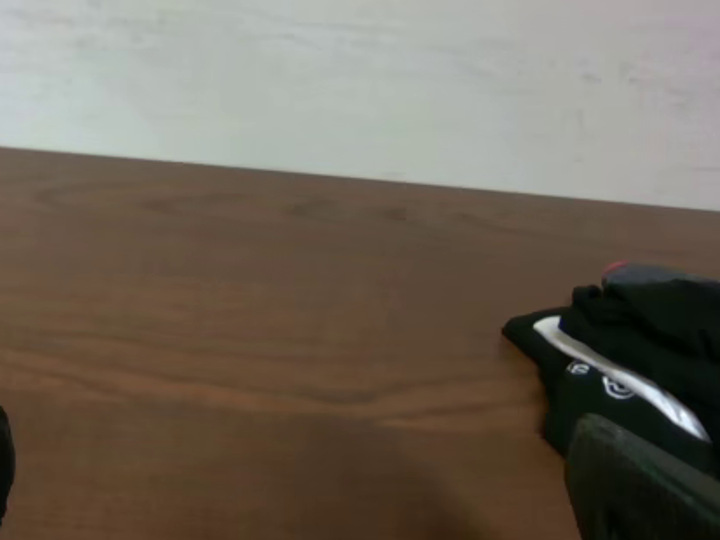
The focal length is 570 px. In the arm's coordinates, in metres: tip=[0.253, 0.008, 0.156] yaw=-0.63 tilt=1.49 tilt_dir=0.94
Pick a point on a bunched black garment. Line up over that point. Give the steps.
Bunched black garment: pixel (712, 373)
Spot straight below the gripper: below the picture
Offset right in the picture ~ 0.216 m
Offset up in the picture ~ 0.154 m
Picture right, in the arm's axes = (cos(yaw), sin(yaw)) = (cos(-0.63), sin(-0.63)) = (0.808, -0.589)
Picture up, in the arm's axes = (-sin(yaw), cos(yaw)) = (0.589, 0.808)
Move = offset right * picture right + offset up * picture up = 0.216 * (0.808, -0.589) + 0.154 * (0.589, 0.808) = (0.265, -0.003) m
Goal = tip + move = (0.253, 0.008) + (0.265, -0.003) = (0.518, 0.005) m
Length of the move = sqrt(0.265**2 + (-0.003)**2) = 0.265 m
Lined up before moving (within 0.02 m)? 0.265 >= 0.02, so no
